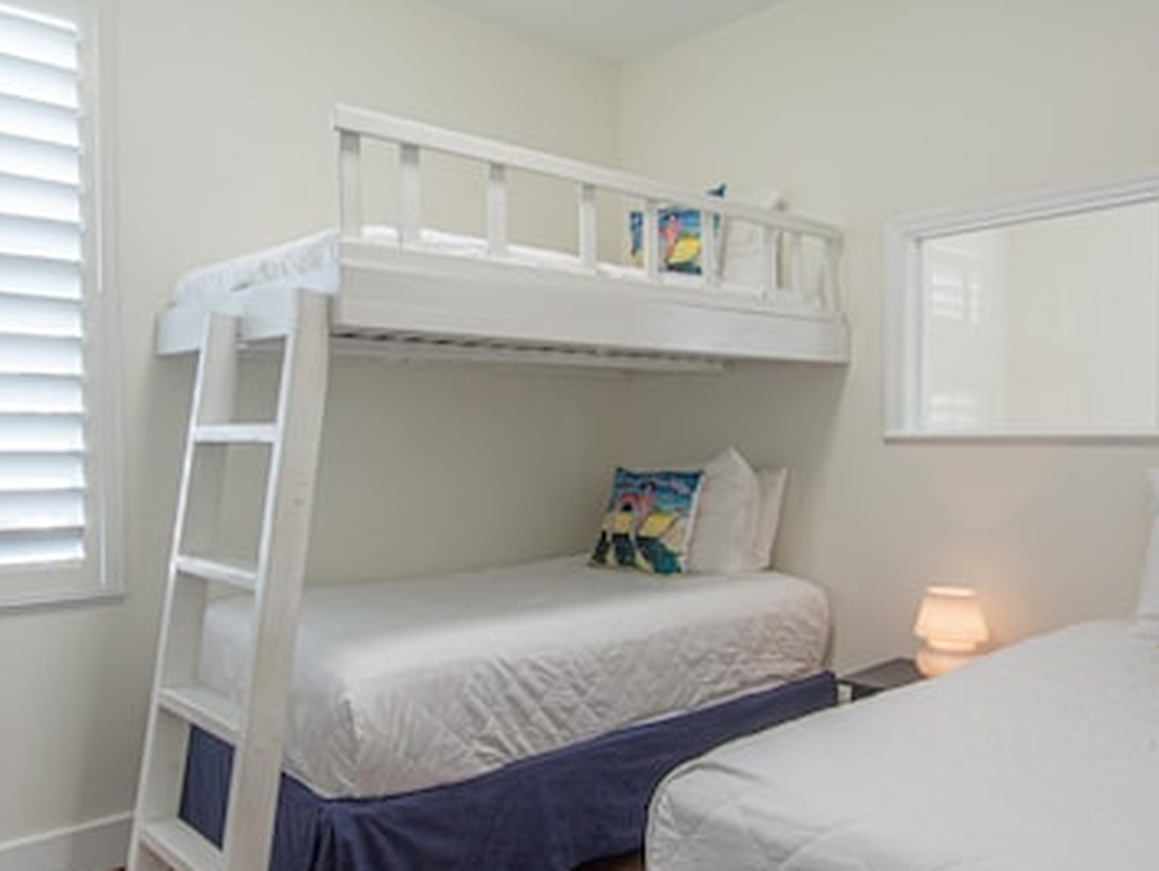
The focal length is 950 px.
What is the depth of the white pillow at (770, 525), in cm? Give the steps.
Edge pixels: (773, 468), (767, 569)
True size ≈ 34.1 cm
Size in the image = √((773 − 767)² + (569 − 468)²) = 101 px
Depth = focal length × true size / size in the image = 950 × 34.1 / 101 = 320.7 cm
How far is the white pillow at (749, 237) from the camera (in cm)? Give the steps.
Edge pixels: (762, 189), (749, 289)
True size ≈ 35.1 cm
Size in the image = √((762 − 749)² + (289 − 189)²) = 101 px
Depth = focal length × true size / size in the image = 950 × 35.1 / 101 = 330.1 cm
